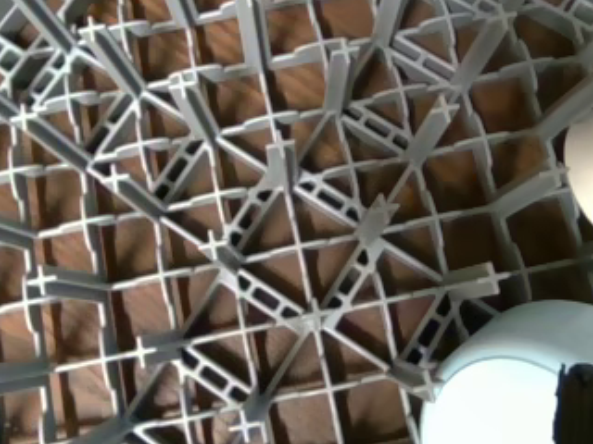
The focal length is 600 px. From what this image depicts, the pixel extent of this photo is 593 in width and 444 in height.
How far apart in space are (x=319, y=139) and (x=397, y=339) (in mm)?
120

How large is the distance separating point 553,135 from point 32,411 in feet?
1.065

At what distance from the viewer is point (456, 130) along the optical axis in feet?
1.153

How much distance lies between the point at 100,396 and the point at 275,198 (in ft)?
0.480

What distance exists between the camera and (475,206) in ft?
1.133

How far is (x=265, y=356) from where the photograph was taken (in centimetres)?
33.3

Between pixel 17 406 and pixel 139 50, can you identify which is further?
pixel 139 50

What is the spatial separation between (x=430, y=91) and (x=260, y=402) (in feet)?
0.652

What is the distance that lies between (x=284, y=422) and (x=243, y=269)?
0.281 feet

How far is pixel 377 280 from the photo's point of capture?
0.333 m

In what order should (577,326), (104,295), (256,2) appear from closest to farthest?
(577,326), (256,2), (104,295)

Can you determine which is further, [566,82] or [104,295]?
[566,82]

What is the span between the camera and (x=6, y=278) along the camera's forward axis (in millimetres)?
344

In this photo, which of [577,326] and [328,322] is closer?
[577,326]

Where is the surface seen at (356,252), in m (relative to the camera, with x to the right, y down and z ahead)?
(0.033, 0.016, 0.334)

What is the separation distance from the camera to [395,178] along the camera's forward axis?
0.348 meters

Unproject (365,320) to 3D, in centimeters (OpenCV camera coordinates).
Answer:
(3.8, 5.4, 33.6)

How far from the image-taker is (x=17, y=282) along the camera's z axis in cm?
34.3

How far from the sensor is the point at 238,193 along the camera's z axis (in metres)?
0.338

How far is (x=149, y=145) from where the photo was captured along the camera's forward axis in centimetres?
34.1

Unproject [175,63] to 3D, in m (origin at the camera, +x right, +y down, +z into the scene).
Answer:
(-0.075, -0.097, 0.362)

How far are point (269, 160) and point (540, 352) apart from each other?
15.1 centimetres

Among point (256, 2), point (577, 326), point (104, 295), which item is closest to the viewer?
point (577, 326)
